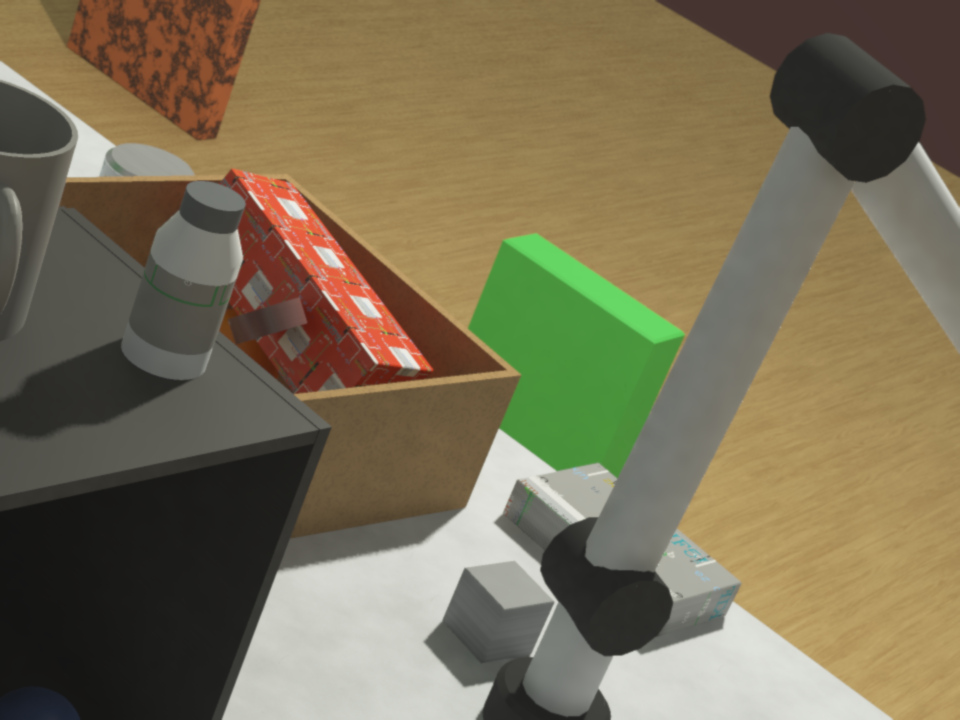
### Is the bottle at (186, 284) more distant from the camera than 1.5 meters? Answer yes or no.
No.

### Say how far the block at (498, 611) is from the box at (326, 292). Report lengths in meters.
~0.27 meters.

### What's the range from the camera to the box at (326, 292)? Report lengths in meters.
~1.47 meters.

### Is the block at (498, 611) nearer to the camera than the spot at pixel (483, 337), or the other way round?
The block at (498, 611).

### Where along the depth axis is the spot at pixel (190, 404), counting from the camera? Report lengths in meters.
~1.01 meters.

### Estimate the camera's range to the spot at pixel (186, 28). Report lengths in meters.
~4.22 meters.

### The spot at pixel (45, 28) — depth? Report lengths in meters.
~4.49 meters.

